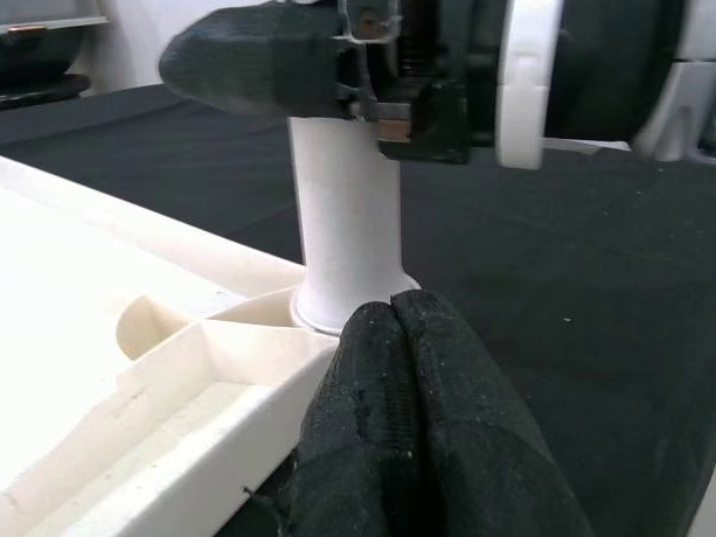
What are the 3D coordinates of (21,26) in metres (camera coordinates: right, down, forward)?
(-0.619, -0.447, 0.877)

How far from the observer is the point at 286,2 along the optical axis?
13.1 centimetres

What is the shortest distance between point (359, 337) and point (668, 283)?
284 mm

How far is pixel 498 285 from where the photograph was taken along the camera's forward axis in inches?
11.50

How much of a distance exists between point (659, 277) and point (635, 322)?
5.8 cm

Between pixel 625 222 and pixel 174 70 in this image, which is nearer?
pixel 174 70

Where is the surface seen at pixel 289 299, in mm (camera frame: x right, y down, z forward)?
(-32, 14, 221)

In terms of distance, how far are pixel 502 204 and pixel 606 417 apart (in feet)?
0.730

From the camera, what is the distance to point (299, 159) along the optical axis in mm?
182

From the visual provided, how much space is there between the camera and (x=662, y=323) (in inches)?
10.09

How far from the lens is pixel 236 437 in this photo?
15.5 cm

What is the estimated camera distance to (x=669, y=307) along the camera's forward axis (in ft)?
0.881

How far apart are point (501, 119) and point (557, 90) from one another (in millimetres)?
15

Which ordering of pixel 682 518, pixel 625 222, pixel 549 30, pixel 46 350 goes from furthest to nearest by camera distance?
pixel 625 222 > pixel 46 350 > pixel 682 518 > pixel 549 30

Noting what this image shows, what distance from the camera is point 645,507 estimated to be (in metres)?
0.174

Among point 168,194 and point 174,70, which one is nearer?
point 174,70

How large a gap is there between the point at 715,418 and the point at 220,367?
215 mm

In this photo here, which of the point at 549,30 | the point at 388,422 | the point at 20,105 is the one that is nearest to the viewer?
the point at 388,422

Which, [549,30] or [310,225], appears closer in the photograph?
[549,30]

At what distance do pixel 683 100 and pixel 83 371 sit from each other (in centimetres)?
25.0

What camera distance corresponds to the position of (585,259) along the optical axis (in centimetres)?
31.5

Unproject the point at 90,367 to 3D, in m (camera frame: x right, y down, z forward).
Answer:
(-0.125, 0.046, 0.224)

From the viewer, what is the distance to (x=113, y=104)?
0.842 metres
